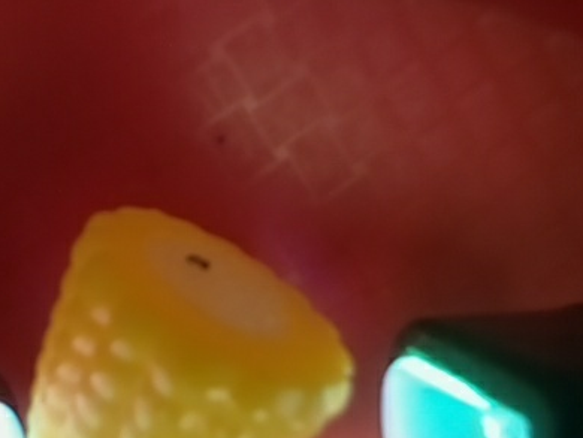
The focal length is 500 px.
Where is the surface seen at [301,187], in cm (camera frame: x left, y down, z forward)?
(-0.2, -0.5, 7.5)

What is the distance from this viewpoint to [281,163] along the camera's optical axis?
0.07 metres

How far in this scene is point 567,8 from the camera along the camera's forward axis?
75 mm

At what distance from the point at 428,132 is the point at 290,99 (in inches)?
0.85

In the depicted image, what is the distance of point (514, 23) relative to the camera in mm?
76

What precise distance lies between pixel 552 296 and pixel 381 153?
40 millimetres

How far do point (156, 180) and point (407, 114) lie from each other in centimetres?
3.8

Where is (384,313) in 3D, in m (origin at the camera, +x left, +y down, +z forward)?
(-0.015, 0.015, 0.082)

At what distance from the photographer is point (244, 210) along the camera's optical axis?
2.89 inches

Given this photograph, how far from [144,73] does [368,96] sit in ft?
0.11

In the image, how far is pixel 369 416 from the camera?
0.283 feet

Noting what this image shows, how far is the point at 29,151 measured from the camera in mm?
64

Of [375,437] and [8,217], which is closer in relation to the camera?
[8,217]

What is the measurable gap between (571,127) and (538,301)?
29mm

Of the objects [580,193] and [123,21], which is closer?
[123,21]

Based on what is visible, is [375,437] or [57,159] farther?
[375,437]

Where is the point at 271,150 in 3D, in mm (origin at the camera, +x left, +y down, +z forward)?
(3, -10, 73)

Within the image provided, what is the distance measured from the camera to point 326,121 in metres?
0.07

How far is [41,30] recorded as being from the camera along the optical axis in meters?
0.06

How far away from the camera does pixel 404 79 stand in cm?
7.5
